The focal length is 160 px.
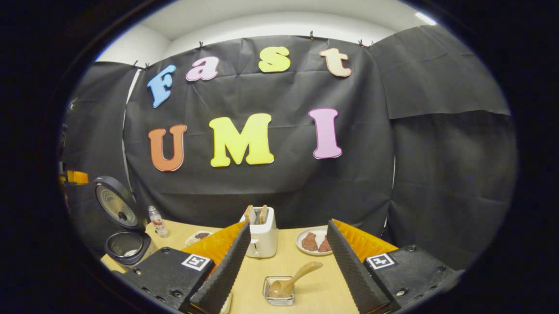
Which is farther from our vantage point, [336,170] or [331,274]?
[336,170]

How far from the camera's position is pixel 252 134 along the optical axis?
0.857 m

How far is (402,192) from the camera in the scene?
2.313ft

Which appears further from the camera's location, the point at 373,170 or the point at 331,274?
the point at 373,170

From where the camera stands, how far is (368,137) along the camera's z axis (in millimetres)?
829

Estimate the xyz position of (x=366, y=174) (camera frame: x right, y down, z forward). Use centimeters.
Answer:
(53.8, 11.8, 83.9)

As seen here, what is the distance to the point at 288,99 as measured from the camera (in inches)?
33.77

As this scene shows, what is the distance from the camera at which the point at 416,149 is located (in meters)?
0.611

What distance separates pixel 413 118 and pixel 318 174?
703 millimetres

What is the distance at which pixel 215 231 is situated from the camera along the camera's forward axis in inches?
26.42

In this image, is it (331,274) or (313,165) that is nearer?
(331,274)

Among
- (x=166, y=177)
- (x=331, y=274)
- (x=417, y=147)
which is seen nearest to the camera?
(x=331, y=274)

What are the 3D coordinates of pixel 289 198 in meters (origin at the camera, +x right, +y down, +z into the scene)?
(0.057, 0.265, 0.844)

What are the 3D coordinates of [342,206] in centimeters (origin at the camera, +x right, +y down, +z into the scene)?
(38.5, 34.1, 85.0)

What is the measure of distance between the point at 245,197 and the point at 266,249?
15.80 inches

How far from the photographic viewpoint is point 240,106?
2.805 feet

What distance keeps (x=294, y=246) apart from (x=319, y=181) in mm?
440

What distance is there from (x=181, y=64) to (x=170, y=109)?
1.426 feet

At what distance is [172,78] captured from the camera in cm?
77.5

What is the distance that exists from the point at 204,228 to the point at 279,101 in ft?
3.046

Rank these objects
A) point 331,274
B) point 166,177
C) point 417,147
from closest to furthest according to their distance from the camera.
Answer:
point 331,274 < point 417,147 < point 166,177

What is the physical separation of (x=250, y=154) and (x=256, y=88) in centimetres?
46.0

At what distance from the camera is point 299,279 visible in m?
0.346
